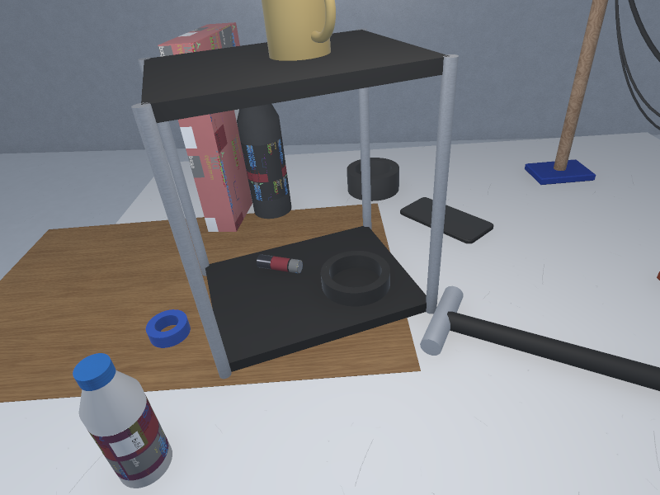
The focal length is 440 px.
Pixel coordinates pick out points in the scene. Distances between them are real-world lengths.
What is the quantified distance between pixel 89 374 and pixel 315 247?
42.2 cm

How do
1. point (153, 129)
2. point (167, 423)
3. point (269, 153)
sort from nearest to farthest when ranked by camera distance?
1. point (153, 129)
2. point (167, 423)
3. point (269, 153)

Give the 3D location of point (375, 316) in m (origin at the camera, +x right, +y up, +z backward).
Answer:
(0.061, -0.092, -0.584)

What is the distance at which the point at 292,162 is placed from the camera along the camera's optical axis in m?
1.079

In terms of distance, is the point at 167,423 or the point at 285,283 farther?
the point at 285,283

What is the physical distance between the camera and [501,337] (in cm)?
53.4

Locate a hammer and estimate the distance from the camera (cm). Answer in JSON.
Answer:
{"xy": [530, 344], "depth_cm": 51.9}

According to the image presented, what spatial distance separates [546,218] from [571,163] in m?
0.225

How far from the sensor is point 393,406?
487 millimetres

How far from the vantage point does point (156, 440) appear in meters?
0.423

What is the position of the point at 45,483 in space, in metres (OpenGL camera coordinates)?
(-0.289, -0.240, -0.443)

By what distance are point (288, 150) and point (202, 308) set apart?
254.8 cm

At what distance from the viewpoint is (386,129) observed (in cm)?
285.5

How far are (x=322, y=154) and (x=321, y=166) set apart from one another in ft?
0.233

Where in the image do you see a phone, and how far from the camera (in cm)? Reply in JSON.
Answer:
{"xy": [454, 223], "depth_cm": 77.7}

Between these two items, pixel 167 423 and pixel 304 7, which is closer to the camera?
pixel 304 7

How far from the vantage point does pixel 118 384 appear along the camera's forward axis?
381 mm

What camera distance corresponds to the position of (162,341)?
1.900 feet

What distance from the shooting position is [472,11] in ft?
7.949

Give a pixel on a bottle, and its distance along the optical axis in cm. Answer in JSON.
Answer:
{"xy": [121, 421], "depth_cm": 38.0}
